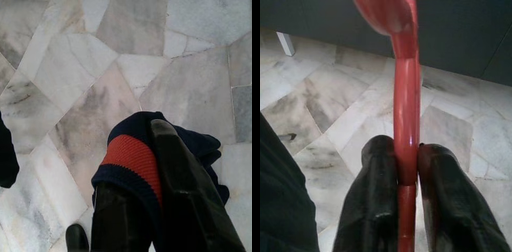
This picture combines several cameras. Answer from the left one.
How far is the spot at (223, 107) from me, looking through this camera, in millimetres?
669
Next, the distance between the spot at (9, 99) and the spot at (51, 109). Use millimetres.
237
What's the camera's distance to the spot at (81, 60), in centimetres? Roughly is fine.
86
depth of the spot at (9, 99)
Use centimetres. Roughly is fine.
91
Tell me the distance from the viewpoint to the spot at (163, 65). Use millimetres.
754
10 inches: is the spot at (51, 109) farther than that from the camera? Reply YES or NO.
YES.
